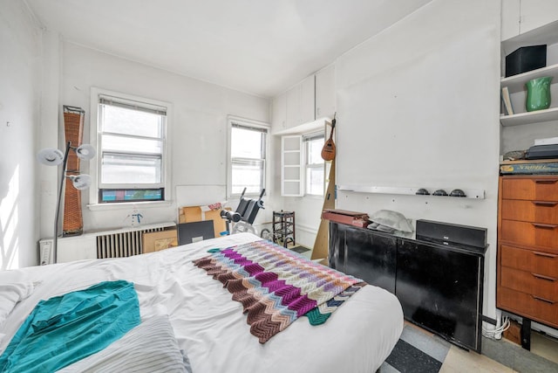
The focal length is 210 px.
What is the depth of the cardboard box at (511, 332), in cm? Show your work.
Opposite edges: (512, 319), (512, 342)
Real size ≈ 18.8 cm
Apparent size = 342 - 319 = 23 px
Depth = focal length * real size / apparent size = 210 * 18.8 / 23 = 171.7 cm
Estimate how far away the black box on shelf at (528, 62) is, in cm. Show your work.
Opposite edges: (504, 64), (546, 53)
Real size ≈ 35.1 cm
Apparent size = sqrt((546 - 504)^2 + (64 - 53)^2) = 43 px
Depth = focal length * real size / apparent size = 210 * 35.1 / 43 = 171.4 cm
